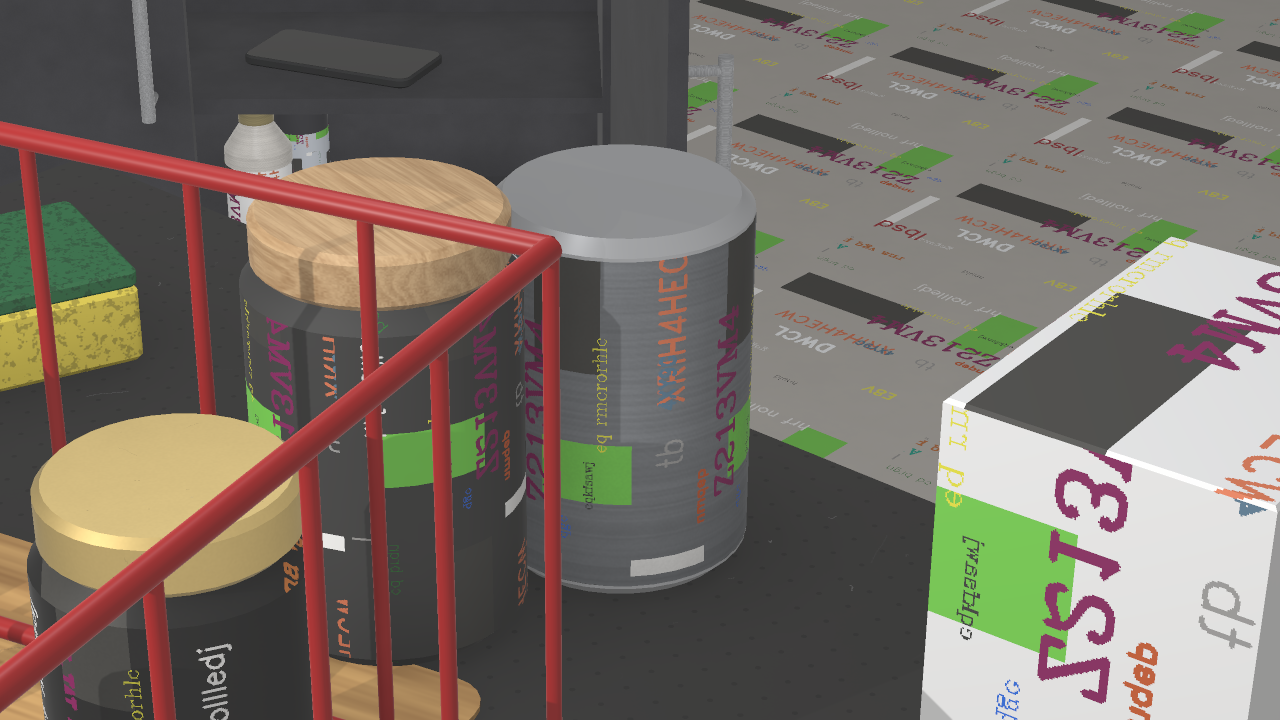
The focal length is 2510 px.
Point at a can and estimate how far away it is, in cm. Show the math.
Pixel: (641, 362)
Edge pixels: (618, 145), (688, 581)
Span in the image = √((688 − 618)² + (581 − 145)²) = 442 px
Actual span ≈ 12.5 cm
Depth = focal length × actual span / span in the image = 2510 × 12.5 / 442 = 71.0 cm
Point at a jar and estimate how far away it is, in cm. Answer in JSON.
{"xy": [326, 363], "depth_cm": 62.7}
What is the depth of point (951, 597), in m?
0.490
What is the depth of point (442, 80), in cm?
206.8
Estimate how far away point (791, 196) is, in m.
2.692
